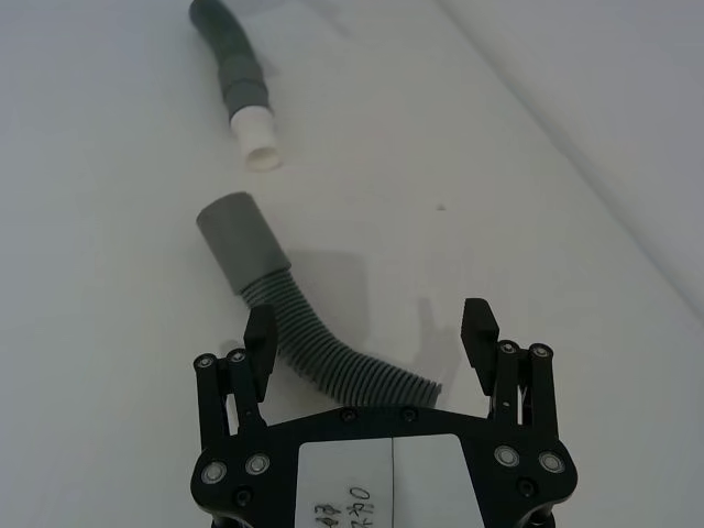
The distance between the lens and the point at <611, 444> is 8.2 in.
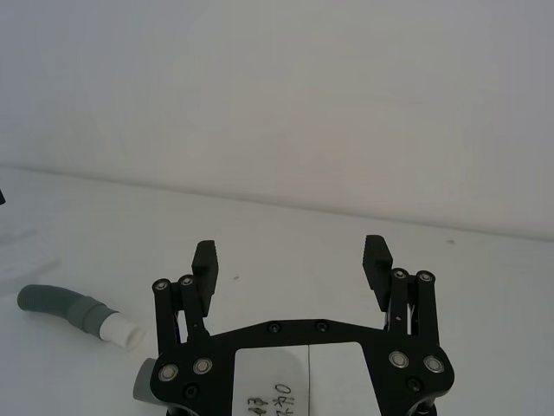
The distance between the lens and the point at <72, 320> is 10.7 in.
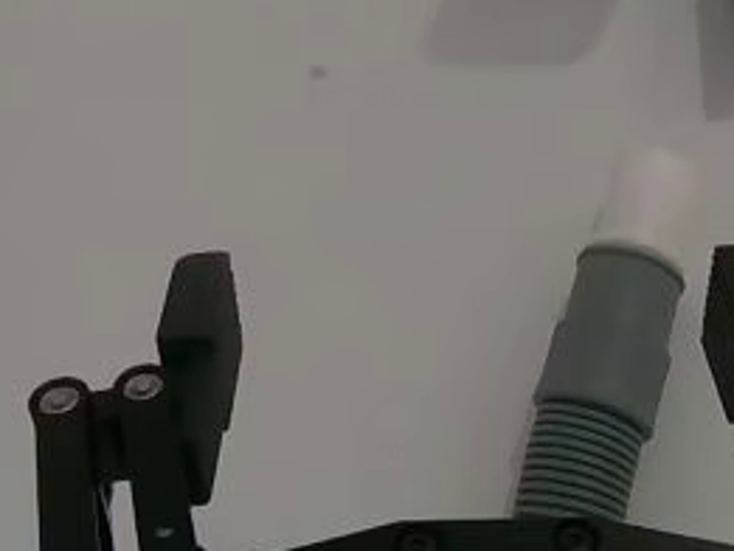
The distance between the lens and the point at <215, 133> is 12.1 in.
